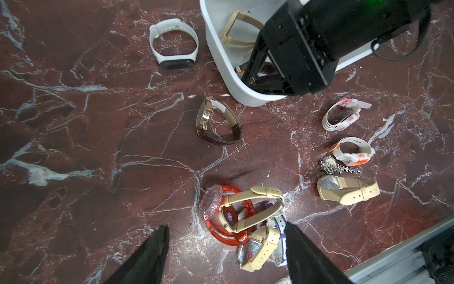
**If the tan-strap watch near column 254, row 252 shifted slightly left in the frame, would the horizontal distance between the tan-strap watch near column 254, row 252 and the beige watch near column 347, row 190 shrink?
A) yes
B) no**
B

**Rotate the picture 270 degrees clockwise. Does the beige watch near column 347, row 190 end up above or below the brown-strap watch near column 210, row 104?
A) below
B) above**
B

